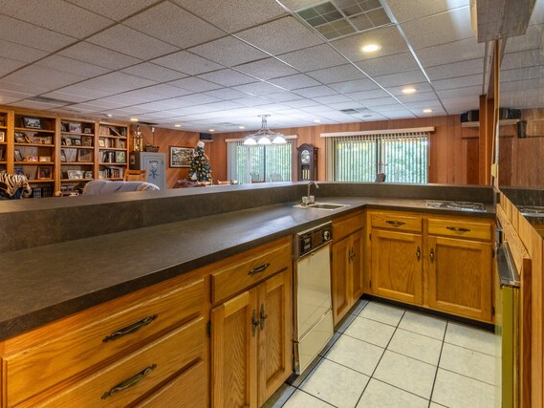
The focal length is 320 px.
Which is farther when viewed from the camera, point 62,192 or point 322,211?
point 62,192

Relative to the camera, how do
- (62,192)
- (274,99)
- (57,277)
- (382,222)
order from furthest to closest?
(62,192) > (274,99) > (382,222) > (57,277)

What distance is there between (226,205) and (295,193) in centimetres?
105

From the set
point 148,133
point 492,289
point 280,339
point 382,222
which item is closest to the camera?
point 280,339

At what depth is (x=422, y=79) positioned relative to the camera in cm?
396

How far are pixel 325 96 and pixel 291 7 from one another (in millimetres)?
2737

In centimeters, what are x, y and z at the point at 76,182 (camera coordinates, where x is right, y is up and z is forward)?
(-430, 46, 732)

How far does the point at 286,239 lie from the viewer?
1.76m

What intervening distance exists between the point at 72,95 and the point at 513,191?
18.4ft

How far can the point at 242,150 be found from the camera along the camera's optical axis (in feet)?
32.3

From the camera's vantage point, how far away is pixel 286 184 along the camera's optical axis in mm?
3110

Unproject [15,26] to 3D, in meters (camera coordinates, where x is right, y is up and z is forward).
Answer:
(-1.97, 1.37, 2.56)

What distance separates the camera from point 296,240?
1822 millimetres

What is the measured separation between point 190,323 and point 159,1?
2.12 metres

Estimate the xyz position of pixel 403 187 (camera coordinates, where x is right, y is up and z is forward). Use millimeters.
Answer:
(1421, 174, 3423)

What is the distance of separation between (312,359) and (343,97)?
4.06 m

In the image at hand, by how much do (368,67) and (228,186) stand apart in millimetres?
2134

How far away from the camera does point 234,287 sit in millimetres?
1378

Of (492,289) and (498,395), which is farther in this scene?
(492,289)

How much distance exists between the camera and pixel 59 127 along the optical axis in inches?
269

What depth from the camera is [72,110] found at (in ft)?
20.8

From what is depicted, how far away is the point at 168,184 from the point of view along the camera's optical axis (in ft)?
30.4
